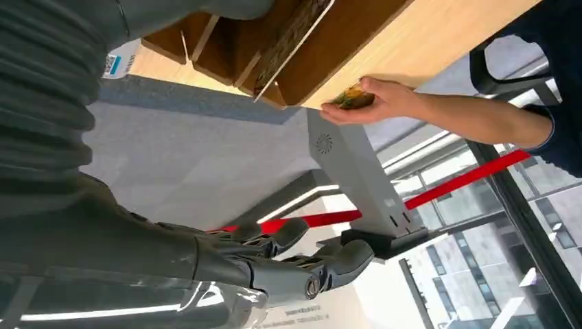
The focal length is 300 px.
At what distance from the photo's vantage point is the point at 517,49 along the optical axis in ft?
7.126

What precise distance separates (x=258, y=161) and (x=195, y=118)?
972 mm

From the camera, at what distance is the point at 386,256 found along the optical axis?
3.152 ft

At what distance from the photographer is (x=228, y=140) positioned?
6.978 feet

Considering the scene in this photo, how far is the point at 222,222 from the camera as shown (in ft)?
14.563

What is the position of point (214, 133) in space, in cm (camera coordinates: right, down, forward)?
(-51.7, -22.4, 198.9)

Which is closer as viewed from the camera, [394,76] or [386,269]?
[394,76]

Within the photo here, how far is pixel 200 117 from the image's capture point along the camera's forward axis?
5.767ft

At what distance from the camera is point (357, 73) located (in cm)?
41.8

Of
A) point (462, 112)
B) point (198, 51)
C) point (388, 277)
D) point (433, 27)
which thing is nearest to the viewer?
point (198, 51)

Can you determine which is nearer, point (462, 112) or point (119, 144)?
point (462, 112)

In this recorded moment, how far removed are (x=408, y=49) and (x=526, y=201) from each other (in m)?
3.113

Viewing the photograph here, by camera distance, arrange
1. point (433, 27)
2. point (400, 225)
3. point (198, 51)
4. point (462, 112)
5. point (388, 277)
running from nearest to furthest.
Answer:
point (198, 51) → point (433, 27) → point (462, 112) → point (400, 225) → point (388, 277)

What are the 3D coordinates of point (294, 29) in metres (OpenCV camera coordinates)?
(0.001, -0.054, 0.116)

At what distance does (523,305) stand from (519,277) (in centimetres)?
29.9

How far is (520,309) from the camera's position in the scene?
3298mm

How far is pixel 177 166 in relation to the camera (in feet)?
7.483

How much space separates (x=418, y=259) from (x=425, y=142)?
168.9 cm

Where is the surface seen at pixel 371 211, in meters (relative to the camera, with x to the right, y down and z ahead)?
(0.309, 0.173, 1.148)

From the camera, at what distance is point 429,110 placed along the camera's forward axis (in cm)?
47.4

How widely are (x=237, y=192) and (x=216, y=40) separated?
3245mm

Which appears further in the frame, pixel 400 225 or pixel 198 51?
pixel 400 225

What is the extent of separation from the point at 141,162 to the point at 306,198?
74.72 inches
